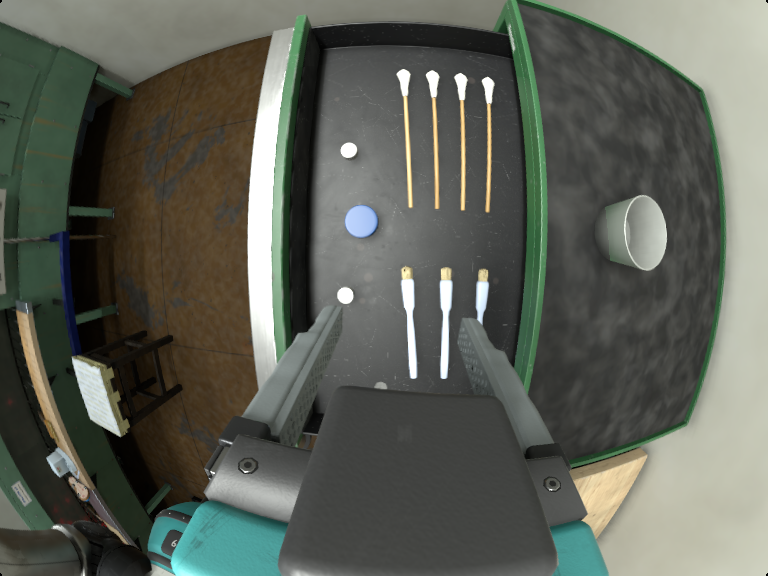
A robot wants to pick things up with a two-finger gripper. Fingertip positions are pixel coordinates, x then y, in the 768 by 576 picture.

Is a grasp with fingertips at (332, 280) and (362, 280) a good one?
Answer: No

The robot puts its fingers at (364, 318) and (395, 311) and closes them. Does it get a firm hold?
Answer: No

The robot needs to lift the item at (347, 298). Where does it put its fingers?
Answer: [[333, 293], [362, 293]]

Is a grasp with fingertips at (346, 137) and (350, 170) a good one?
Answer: Yes

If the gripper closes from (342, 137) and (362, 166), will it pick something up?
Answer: Yes

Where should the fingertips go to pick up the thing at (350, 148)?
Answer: [[336, 155], [365, 151]]

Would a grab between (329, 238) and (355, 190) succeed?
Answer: No

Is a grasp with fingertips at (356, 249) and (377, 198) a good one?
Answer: Yes

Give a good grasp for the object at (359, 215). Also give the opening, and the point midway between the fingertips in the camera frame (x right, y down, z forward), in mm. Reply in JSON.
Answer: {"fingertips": [[347, 240], [377, 203]], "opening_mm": 65, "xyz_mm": [-30, -90, 384]}

